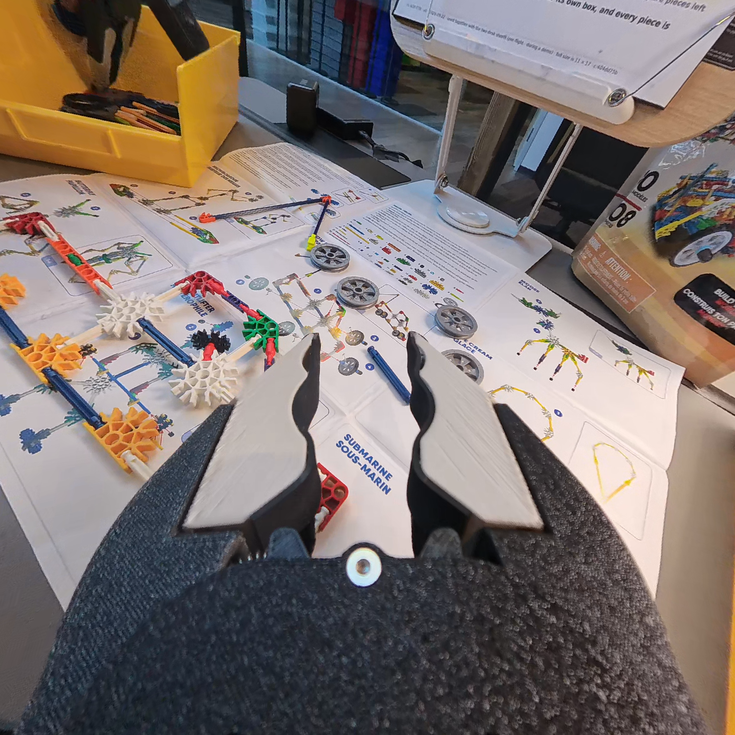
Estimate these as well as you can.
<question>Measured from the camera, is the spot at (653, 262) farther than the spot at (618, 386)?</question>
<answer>yes</answer>
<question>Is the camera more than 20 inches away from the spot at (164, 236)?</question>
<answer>no</answer>
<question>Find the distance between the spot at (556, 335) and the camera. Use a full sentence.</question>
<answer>The estimated depth of the spot at (556, 335) from the camera is 11.7 inches.</answer>
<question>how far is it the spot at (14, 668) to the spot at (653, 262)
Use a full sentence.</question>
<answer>The distance of the spot at (14, 668) from the spot at (653, 262) is about 20.1 inches.</answer>
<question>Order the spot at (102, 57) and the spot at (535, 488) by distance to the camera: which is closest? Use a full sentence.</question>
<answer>Measured from the camera, the closer of the spot at (102, 57) and the spot at (535, 488) is the spot at (535, 488).</answer>
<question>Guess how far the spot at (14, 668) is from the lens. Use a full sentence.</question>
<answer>Measured from the camera, the spot at (14, 668) is 4.3 inches away.</answer>
